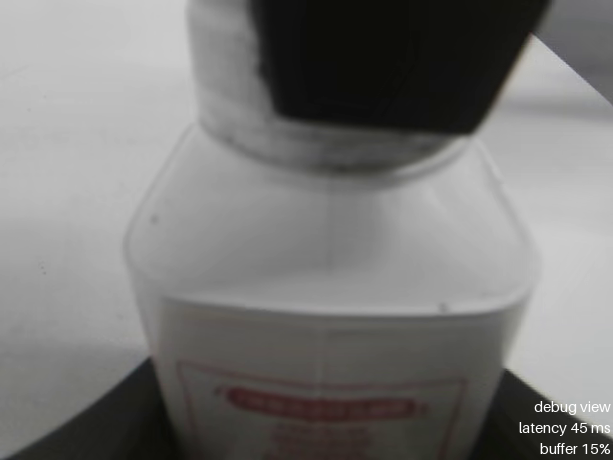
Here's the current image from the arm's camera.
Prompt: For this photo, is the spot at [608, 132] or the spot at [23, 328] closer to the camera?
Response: the spot at [23, 328]

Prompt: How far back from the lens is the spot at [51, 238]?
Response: approx. 18.8 centimeters

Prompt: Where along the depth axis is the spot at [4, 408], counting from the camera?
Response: approx. 13.2 centimeters

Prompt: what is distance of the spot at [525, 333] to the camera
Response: approx. 16.5 centimeters

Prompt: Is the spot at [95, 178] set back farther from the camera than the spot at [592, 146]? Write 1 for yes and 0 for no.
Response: 0

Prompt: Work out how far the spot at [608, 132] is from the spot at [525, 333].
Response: approx. 19.5 centimeters

